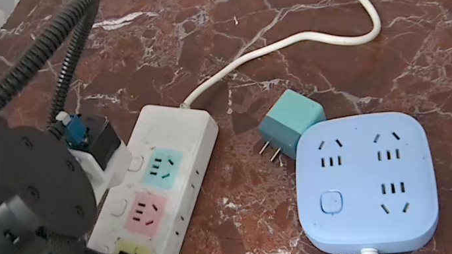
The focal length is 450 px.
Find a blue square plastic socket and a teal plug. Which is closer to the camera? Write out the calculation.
Blue square plastic socket: pixel (363, 158), depth ≈ 34.1 cm
Teal plug: pixel (293, 115), depth ≈ 38.8 cm
Depths: 34.1 < 38.8
Closer to the camera: blue square plastic socket
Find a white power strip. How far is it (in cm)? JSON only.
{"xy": [143, 216], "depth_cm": 39.0}
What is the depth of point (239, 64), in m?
0.471
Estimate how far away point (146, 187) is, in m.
0.402
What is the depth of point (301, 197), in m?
0.346
